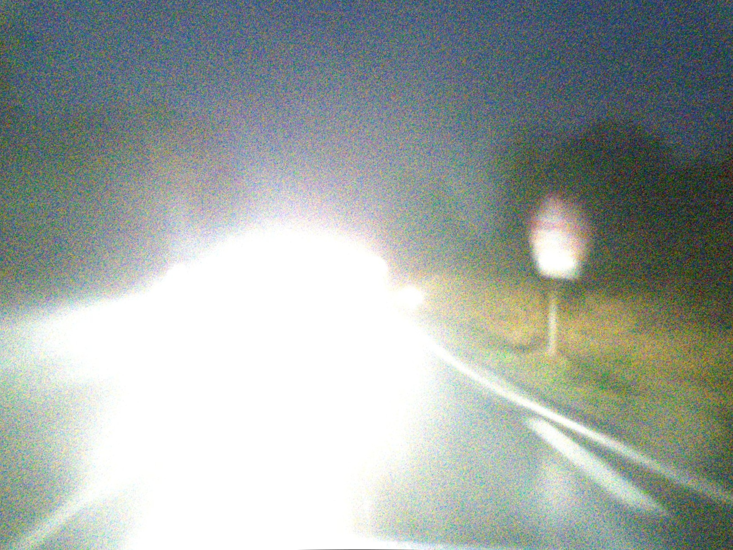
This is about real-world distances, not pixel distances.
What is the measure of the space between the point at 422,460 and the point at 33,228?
2683cm

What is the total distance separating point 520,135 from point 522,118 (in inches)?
14.7

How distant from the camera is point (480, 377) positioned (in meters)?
11.7

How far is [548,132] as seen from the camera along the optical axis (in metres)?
13.7

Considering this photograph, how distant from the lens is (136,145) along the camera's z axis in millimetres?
49660

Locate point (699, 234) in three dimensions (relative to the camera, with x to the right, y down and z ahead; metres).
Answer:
(6.53, -0.75, 14.58)

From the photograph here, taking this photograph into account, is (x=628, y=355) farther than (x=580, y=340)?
No

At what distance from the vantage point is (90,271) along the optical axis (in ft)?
108

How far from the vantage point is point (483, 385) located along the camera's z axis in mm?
11293

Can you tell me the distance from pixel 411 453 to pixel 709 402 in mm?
5293

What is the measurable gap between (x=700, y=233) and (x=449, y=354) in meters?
5.11

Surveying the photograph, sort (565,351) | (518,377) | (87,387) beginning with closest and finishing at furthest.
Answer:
1. (87,387)
2. (518,377)
3. (565,351)

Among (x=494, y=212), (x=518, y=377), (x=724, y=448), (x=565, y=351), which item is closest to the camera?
(x=724, y=448)

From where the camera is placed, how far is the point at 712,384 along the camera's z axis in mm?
10867

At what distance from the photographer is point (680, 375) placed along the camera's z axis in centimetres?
1228

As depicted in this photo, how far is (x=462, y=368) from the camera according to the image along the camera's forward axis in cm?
1279

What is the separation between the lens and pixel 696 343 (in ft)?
43.0

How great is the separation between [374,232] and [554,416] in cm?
6898

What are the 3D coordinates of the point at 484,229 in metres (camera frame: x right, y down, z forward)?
(2.21, -0.82, 13.93)

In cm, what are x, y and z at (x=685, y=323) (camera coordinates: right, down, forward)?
(647, 94, 1510)

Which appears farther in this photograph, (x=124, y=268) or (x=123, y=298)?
(x=124, y=268)

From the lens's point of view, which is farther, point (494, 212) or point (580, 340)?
point (580, 340)

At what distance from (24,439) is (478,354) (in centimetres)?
935
